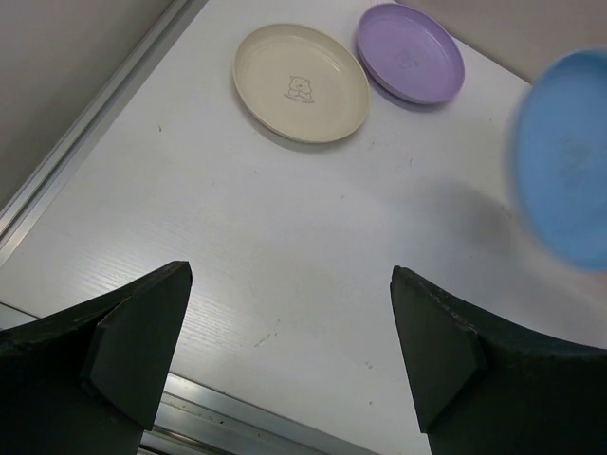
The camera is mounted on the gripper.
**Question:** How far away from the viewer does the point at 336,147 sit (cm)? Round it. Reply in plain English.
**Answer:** The point at 336,147 appears at a camera distance of 51 cm.

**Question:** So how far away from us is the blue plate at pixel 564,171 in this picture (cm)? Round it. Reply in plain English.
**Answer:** The blue plate at pixel 564,171 sits 34 cm from the camera.

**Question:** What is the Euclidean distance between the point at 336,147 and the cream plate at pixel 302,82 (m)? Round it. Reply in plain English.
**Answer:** As the crow flies, the point at 336,147 to the cream plate at pixel 302,82 is 0.11 m.

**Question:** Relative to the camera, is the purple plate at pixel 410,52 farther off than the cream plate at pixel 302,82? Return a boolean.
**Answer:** true

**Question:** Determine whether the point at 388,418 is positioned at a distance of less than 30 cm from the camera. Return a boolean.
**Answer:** false

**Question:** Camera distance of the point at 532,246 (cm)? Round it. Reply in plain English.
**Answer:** The distance from the camera to the point at 532,246 is 57 cm.

